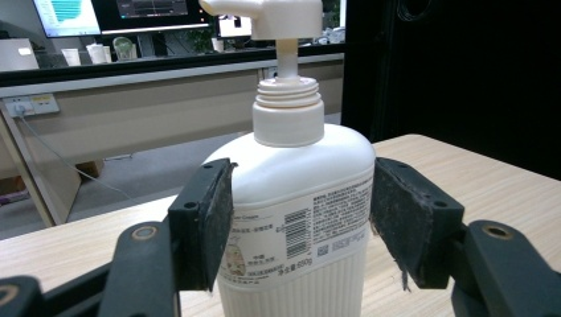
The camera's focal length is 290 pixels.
please estimate depth for the bottle @ (291,198)
Answer in a sentence. Answer: The bottle @ (291,198) sits about 5.2 inches away.
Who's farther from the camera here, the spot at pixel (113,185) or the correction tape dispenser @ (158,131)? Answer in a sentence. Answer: The camera can't see the correction tape dispenser from here.
